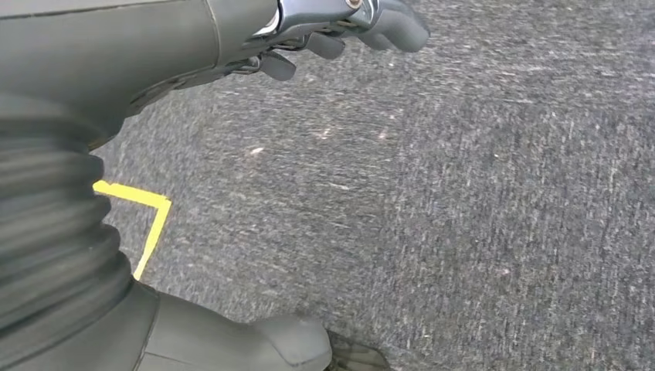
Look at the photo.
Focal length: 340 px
<question>In this image, which is closer: the spot at x=578, y=117 or the spot at x=236, y=175?</question>
<answer>the spot at x=578, y=117</answer>
<question>In this image, which is closer: the spot at x=277, y=104 or the spot at x=622, y=269?</question>
<answer>the spot at x=622, y=269</answer>
<question>What distance is the spot at x=328, y=318 from the camera at?</question>
<answer>435 millimetres</answer>
<question>Report the depth value at the spot at x=617, y=58.</question>
<answer>422 millimetres</answer>
<question>Estimate how far from the lens the spot at x=477, y=66 is.</question>
<answer>471 millimetres</answer>
